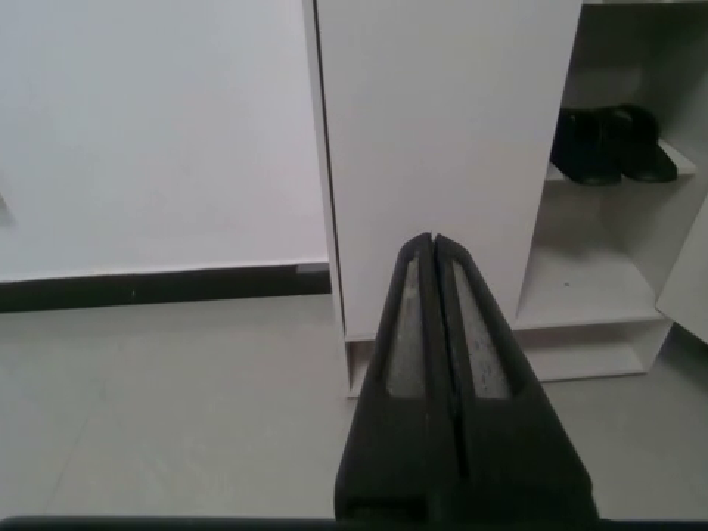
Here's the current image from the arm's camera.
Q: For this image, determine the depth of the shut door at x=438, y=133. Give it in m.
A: About 0.453 meters.
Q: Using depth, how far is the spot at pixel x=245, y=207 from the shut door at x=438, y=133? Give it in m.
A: About 0.422 meters.
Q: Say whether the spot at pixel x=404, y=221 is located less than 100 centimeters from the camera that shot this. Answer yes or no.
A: Yes.
